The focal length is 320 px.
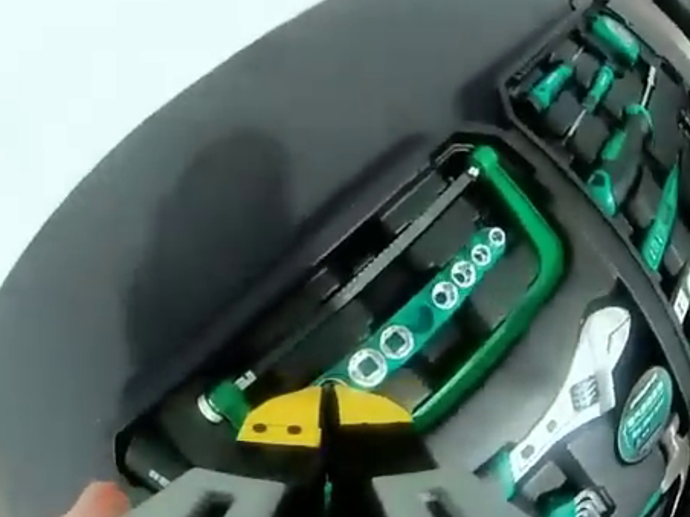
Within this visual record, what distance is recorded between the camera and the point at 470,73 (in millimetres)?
176

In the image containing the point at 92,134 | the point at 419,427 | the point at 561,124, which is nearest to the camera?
the point at 419,427

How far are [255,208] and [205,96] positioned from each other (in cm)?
11.5

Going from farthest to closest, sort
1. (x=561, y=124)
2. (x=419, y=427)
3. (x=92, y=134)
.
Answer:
(x=92, y=134), (x=561, y=124), (x=419, y=427)

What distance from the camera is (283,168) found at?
0.567ft

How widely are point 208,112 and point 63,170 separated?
144mm

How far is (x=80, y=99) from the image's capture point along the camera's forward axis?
158 mm

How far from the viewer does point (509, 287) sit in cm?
13.1

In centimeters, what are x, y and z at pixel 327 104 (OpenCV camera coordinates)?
(-1.0, -9.4, 18.2)

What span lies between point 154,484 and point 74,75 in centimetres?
26.6

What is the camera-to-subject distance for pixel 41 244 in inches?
7.55

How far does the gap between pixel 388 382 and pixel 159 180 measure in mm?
183

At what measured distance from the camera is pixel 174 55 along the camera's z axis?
0.193m

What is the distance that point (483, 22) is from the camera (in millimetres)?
191

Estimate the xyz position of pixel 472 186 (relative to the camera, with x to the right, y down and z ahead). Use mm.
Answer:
(61, -33, 143)

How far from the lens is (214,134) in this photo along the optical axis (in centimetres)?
18.8

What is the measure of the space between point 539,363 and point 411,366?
0.194 feet

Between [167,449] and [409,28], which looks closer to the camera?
[167,449]

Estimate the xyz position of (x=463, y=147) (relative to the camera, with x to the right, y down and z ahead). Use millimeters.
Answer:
(60, -55, 147)

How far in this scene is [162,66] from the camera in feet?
0.632

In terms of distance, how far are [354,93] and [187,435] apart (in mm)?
212

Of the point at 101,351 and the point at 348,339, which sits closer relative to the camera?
the point at 348,339

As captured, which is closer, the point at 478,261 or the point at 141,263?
the point at 478,261
